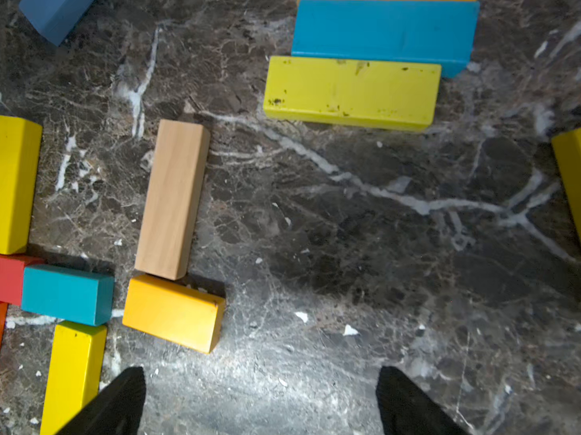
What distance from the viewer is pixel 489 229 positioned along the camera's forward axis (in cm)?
15.8

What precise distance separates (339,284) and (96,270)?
166 mm

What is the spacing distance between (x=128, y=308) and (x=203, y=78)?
0.15 metres

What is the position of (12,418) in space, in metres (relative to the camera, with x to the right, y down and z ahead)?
(-0.211, 0.143, 0.175)

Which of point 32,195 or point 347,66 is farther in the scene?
point 32,195

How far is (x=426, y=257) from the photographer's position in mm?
159

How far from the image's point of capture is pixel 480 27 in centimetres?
16.3

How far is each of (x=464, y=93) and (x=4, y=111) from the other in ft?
1.04

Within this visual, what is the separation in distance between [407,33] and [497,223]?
4.14 inches

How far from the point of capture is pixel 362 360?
15.9 cm

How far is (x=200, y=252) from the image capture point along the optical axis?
0.17 metres

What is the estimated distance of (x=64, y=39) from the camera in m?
0.18

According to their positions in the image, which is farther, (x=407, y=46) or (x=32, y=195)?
(x=32, y=195)

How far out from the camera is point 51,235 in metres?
0.18

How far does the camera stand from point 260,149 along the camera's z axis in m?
0.17

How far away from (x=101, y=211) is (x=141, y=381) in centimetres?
13.6

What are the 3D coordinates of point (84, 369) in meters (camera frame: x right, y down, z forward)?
(-0.135, 0.093, 0.157)

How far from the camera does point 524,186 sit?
158mm

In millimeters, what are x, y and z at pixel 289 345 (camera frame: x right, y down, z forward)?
(-2, 73, 162)

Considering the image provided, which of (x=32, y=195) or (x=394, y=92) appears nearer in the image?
(x=394, y=92)

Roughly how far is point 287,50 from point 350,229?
110mm
